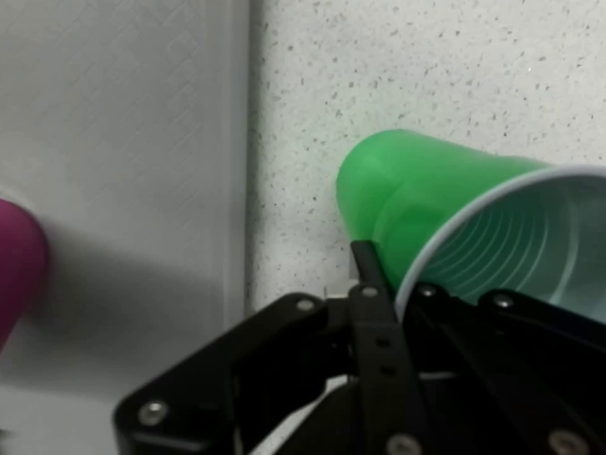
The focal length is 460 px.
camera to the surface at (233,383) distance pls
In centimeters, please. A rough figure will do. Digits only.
9
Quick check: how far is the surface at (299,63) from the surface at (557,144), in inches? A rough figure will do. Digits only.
6
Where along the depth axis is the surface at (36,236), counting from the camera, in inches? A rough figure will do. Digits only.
9
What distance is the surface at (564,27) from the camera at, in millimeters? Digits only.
228
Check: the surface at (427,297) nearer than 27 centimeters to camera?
yes
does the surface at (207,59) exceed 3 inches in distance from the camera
yes
